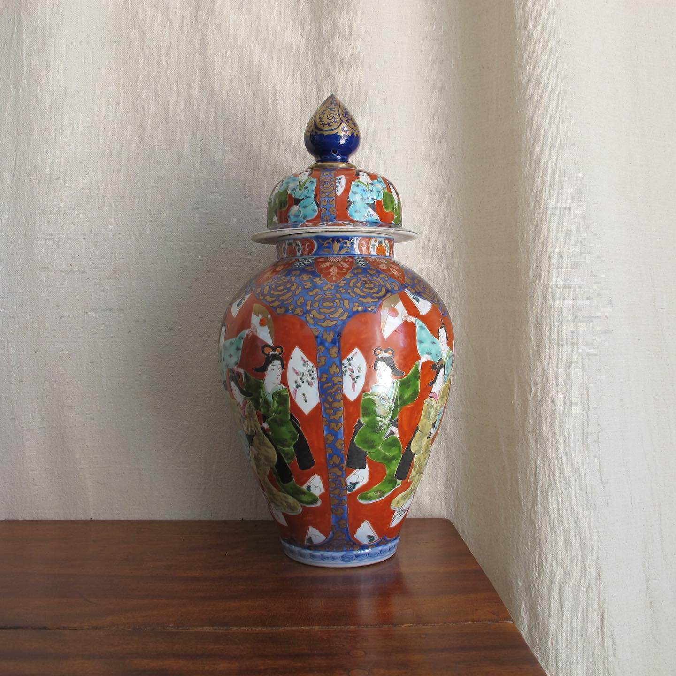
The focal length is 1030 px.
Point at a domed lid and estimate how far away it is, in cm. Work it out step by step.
Position in the image: (334, 186)
Opposite edges: (322, 103), (341, 232)
Span in the image = √((341 - 322)² + (232 - 103)²) = 130 px
Actual span ≈ 13.1 cm
Distance from the camera = focal length × actual span / span in the image = 1030 × 13.1 / 130 = 103.8 cm
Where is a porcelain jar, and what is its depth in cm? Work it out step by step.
Position in the image: (336, 359)
Opposite edges: (333, 98), (340, 565)
Span in the image = √((340 - 333)² + (565 - 98)²) = 467 px
Actual span ≈ 45.0 cm
Distance from the camera = focal length × actual span / span in the image = 1030 × 45.0 / 467 = 99.3 cm
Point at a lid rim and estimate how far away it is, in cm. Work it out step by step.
Position in the image: (334, 230)
Opposite edges: (252, 234), (417, 233)
Span in the image = √((417 - 252)² + (234 - 233)²) = 165 px
Actual span ≈ 16.4 cm
Distance from the camera = focal length × actual span / span in the image = 1030 × 16.4 / 165 = 102.4 cm
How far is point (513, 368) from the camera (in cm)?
116.9
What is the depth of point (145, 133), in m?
1.25
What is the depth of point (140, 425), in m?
1.26
